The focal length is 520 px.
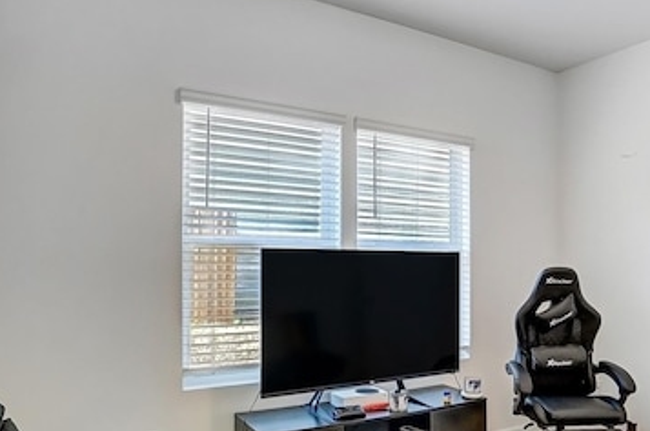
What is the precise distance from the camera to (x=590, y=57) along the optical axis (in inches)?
160

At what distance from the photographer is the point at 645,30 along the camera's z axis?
11.7ft

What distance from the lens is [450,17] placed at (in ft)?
11.4

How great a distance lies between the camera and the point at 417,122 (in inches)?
142

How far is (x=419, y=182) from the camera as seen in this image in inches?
143

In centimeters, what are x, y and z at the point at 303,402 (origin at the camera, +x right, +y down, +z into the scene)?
(-13, 113, 303)

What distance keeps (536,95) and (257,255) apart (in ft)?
9.02

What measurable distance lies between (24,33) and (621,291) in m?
4.07

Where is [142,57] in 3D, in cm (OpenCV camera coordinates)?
(-93, -80, 283)

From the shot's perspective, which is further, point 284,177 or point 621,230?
point 621,230

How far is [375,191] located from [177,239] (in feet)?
4.31

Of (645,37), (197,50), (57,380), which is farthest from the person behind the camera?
(645,37)

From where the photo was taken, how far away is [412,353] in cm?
312

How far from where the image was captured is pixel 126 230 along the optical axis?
2701mm

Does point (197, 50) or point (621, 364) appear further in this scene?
point (621, 364)

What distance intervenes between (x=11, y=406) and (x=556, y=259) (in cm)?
387

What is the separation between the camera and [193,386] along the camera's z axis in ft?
9.09

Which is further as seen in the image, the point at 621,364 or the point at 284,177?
the point at 621,364

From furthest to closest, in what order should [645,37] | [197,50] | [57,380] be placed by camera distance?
[645,37]
[197,50]
[57,380]

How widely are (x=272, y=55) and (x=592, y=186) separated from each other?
2682mm

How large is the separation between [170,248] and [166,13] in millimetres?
1237

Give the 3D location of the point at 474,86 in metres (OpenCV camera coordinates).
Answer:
(1.13, -0.95, 3.91)

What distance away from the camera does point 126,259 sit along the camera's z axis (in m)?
2.69
